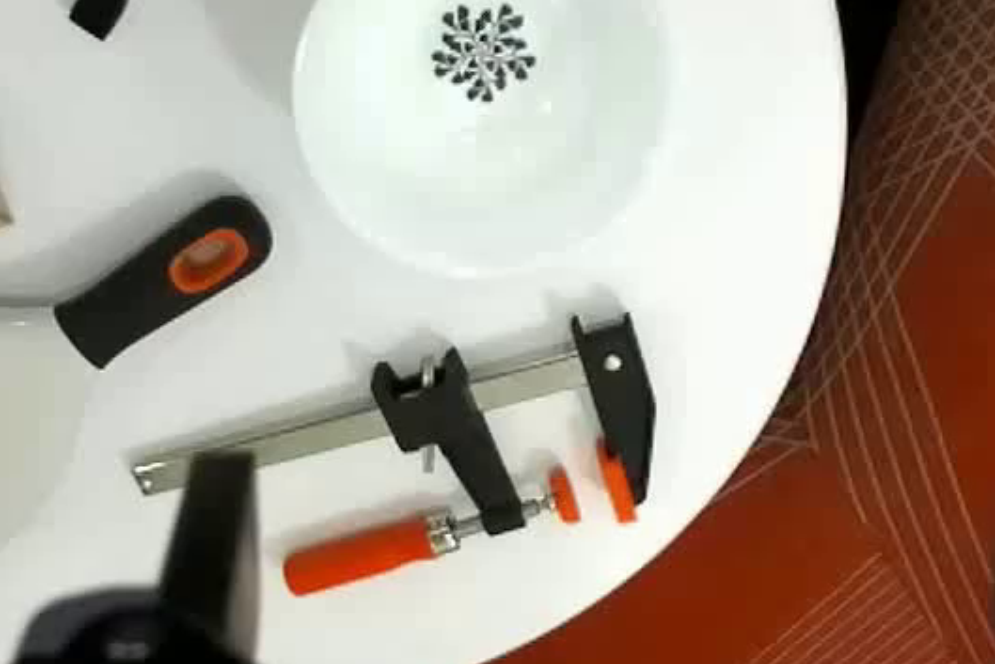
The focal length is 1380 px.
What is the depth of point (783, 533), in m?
1.023
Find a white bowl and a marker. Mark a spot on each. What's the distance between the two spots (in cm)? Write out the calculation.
White bowl: at (476, 94), depth: about 58.3 cm
Marker: at (100, 6), depth: about 56.9 cm
Difference in the image plane: about 16.0 cm
Depth difference = 58.3 - 56.9 = 1.4 cm
Distance = sqrt(difference in the image plane^2 + depth difference^2) = sqrt(16.0^2 + 1.4^2) = 16.1 cm
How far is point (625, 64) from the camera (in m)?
0.542
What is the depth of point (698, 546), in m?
1.032
